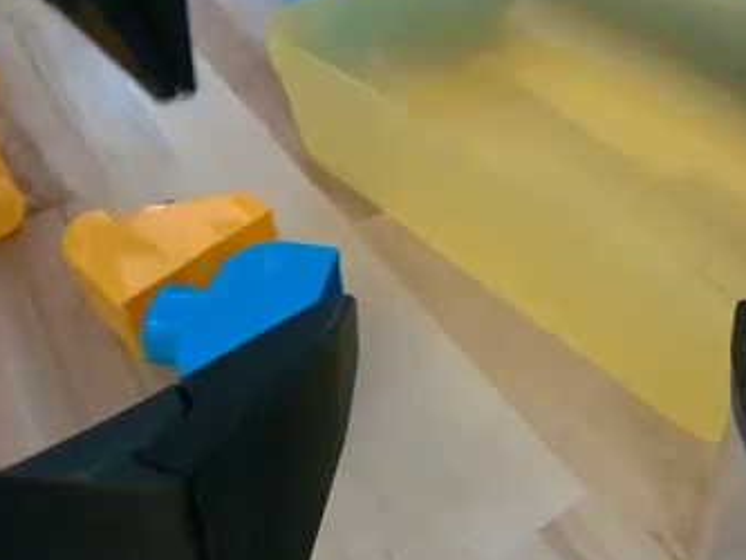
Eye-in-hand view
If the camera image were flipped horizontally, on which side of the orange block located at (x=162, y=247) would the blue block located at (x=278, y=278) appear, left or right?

left

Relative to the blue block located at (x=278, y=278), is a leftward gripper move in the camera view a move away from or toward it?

toward

